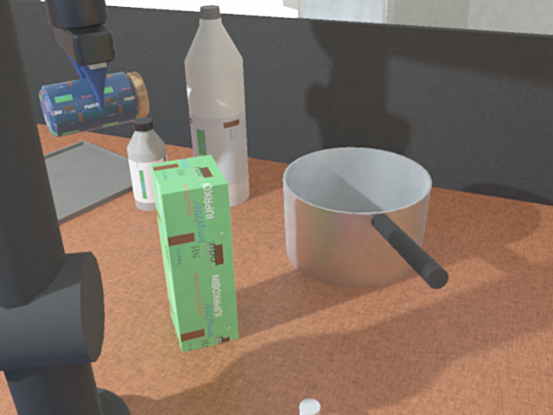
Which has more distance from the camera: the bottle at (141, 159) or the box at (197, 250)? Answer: the bottle
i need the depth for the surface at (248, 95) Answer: about 122.5 cm
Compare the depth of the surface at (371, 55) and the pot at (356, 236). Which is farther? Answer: the surface at (371, 55)
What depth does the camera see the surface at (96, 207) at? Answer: about 98.6 cm
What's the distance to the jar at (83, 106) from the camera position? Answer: about 76.0 cm
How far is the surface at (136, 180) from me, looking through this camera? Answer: about 95.1 cm
